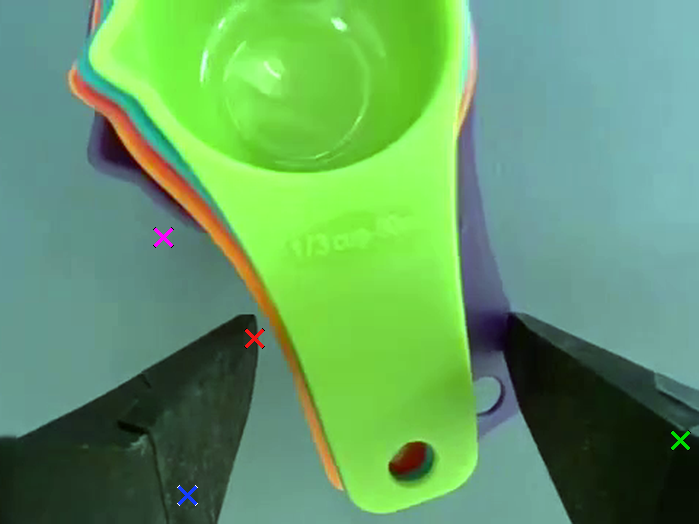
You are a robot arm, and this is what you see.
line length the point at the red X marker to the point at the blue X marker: 3.5 cm
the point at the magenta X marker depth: 15.1 cm
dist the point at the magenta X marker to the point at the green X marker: 14.0 cm
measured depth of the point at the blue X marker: 6.9 cm
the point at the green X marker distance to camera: 6.0 cm
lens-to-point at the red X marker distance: 9.9 cm
